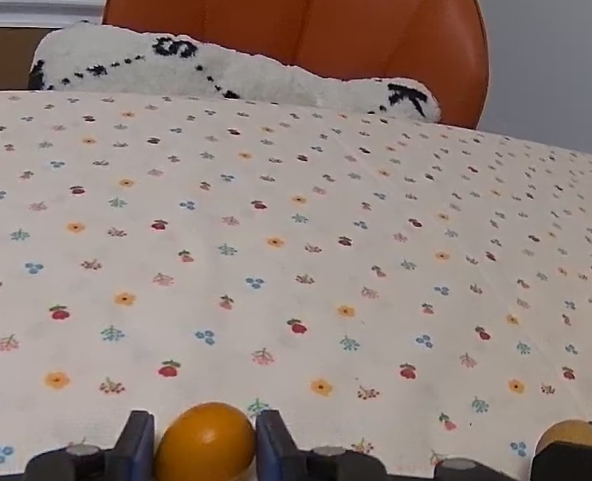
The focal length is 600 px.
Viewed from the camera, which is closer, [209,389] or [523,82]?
[209,389]

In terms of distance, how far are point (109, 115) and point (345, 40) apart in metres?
0.47

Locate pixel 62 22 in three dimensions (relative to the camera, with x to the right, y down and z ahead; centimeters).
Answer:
(-57.1, -56.4, 134.8)

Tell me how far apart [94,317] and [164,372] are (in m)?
0.03

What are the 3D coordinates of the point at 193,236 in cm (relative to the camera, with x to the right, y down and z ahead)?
(-4.4, -0.2, 25.4)

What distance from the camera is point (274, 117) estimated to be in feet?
1.31

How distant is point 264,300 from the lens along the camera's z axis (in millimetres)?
231

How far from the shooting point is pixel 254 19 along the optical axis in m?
0.73

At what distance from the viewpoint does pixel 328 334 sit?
223mm

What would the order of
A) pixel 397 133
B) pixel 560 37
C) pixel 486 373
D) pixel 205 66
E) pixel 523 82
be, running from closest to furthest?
1. pixel 486 373
2. pixel 397 133
3. pixel 205 66
4. pixel 560 37
5. pixel 523 82

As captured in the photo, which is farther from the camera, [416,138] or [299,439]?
[416,138]

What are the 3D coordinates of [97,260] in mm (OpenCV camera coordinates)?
(-78, 8, 224)

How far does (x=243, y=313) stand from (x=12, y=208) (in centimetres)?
11.3

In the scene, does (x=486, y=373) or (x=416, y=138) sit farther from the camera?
(x=416, y=138)

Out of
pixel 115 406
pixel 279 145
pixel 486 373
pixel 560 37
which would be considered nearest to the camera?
pixel 115 406

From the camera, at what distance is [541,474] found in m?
0.16

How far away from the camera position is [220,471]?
0.14 meters

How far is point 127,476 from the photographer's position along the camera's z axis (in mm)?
103

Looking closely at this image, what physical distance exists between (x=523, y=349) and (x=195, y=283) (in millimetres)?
147

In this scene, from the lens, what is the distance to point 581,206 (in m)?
0.43

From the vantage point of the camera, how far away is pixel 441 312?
0.26 m

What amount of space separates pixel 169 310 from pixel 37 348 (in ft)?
0.17

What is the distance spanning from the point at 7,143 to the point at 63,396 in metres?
0.18
